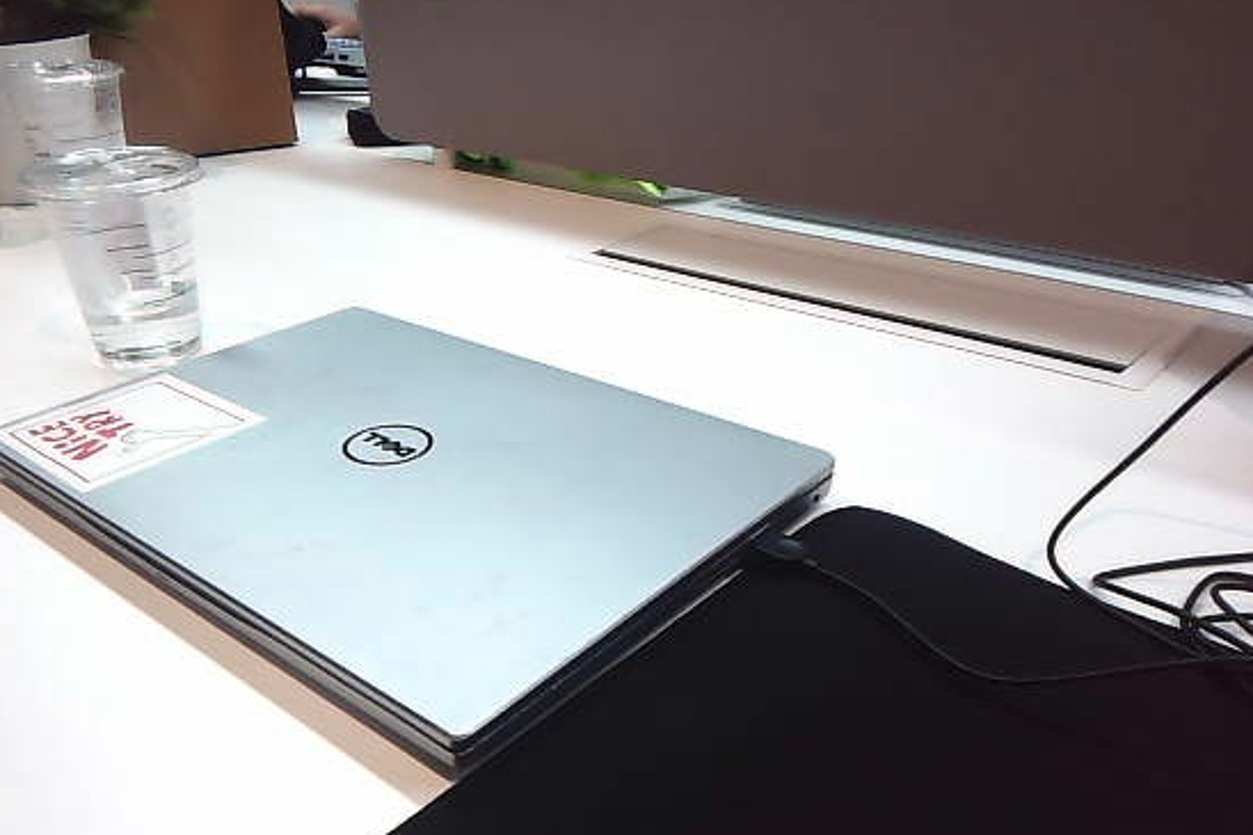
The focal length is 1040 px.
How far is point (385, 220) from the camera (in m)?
0.879
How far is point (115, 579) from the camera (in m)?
0.415
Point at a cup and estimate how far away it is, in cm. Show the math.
Position in the image: (113, 202)
Edges: (110, 149), (110, 367)
Size in pixels = 367 - 149 = 218 px
Real size ≈ 12.0 cm
Distance from the camera = focal length · real size / size in pixels = 1040 · 12.0 / 218 = 57.2 cm
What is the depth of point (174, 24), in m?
1.045
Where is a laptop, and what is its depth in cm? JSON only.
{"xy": [444, 522], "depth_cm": 40.7}
